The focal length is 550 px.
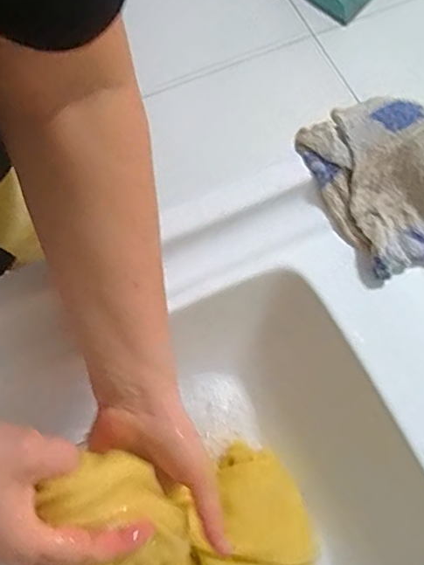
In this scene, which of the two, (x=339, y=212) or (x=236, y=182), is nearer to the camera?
(x=339, y=212)

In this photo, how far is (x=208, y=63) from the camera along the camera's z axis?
1927mm

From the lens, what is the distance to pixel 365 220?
0.47 m

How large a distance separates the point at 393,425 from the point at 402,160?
21.4 centimetres

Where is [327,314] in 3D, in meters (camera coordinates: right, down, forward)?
(0.095, 0.027, 0.461)

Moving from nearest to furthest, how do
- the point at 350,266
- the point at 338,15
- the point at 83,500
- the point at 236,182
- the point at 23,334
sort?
the point at 83,500
the point at 23,334
the point at 350,266
the point at 338,15
the point at 236,182

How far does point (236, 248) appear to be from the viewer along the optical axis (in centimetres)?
48.6

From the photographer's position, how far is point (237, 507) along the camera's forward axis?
443mm

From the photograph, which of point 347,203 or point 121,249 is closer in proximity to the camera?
point 121,249

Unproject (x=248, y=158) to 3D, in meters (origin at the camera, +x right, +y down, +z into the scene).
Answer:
(0.126, -0.432, 1.943)

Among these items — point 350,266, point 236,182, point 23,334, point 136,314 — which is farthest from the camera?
point 236,182

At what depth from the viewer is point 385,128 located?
464mm

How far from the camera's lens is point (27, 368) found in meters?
0.43

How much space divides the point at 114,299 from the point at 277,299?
0.18m

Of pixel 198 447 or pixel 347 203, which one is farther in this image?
pixel 347 203

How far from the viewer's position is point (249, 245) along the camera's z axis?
1.581 feet

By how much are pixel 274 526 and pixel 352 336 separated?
164 mm

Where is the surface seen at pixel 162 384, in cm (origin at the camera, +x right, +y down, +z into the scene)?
(-3.5, 7.1, 37.7)

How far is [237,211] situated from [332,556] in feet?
1.00

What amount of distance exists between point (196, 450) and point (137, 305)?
117 mm

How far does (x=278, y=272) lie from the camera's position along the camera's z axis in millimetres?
475

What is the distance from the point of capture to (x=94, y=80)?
30.1 centimetres

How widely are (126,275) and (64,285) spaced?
0.153ft
